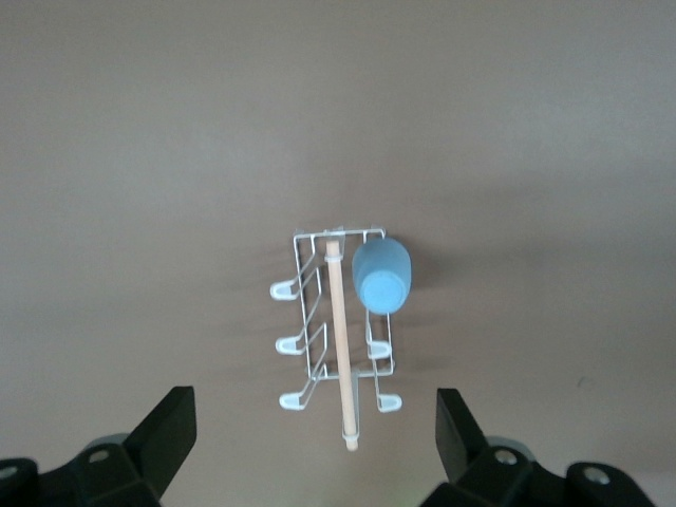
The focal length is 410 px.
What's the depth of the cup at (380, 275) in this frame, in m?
About 0.455 m.
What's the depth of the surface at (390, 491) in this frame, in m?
About 0.698 m.
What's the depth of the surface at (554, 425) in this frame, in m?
About 0.661 m.
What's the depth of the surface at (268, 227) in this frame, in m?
About 0.613 m.
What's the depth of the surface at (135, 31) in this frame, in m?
About 0.565 m.
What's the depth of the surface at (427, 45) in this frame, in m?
About 0.555 m.
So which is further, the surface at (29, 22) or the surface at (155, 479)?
The surface at (29, 22).
